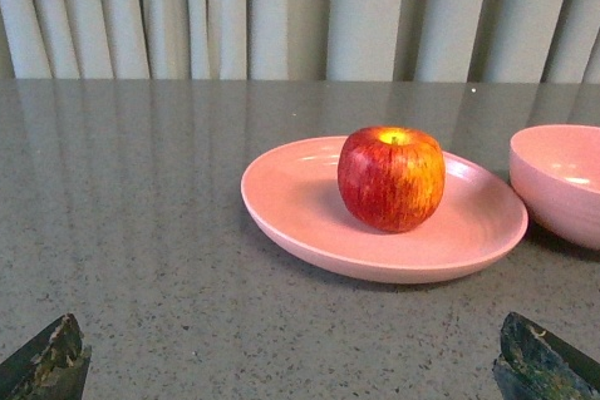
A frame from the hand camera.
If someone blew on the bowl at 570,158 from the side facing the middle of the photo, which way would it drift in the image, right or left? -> right
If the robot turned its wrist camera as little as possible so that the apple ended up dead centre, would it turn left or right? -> right
